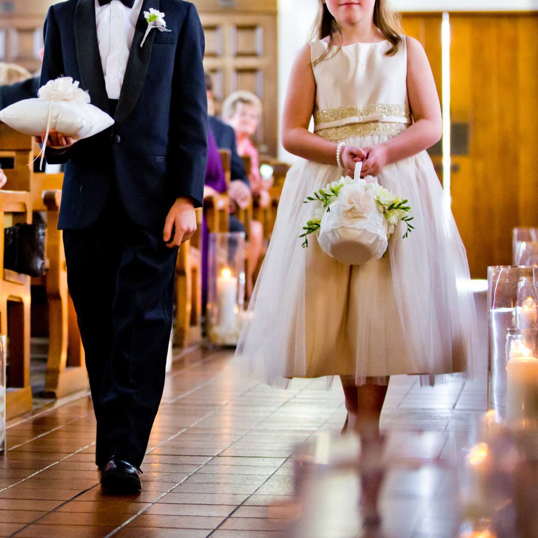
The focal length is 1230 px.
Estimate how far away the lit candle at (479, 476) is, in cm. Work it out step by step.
Opposite edges: (480, 441), (475, 503)
True size ≈ 15.6 cm
Size in pixels = √((480 - 475)² + (503 - 441)²) = 62 px
Depth = focal length · true size / size in pixels = 1230 · 15.6 / 62 = 309.5 cm
